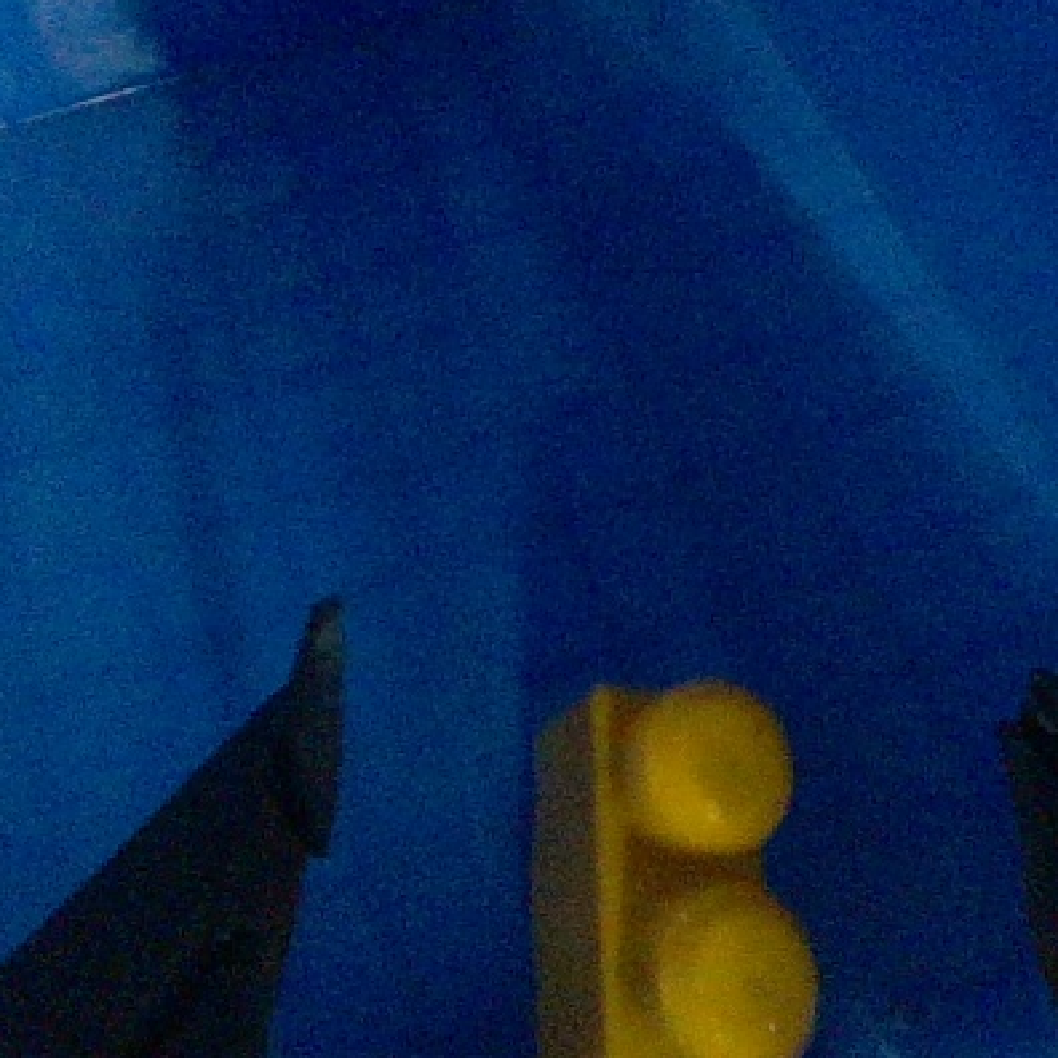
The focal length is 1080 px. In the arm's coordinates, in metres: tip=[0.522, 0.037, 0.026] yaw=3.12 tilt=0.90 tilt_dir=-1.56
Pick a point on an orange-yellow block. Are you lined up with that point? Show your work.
Orange-yellow block: pixel (679, 979)
Going straight down, the gripper lands at: (645, 789)
Error right in the image ≈ 0.004 m
Error up in the image ≈ -0.026 m
Image right, in the arm's axes = (cos(yaw), sin(yaw)) = (cos(3.12), sin(3.12)) = (-1.000, 0.022)
Image up, in the arm's axes = (-sin(yaw), cos(yaw)) = (-0.022, -1.000)
Move = error right × image right + error up × image up = 0.004 × (-1.000, 0.022) + (-0.026) × (-0.022, -1.000) = (-0.003, 0.026) m
Target = tip + move = (0.522, 0.037) + (-0.003, 0.026) = (0.519, 0.063) m
Length of the move = √((-0.003)² + 0.026²) = 0.026 m
Lined up (within 0.02 m)? 0.026 ≥ 0.02, so no
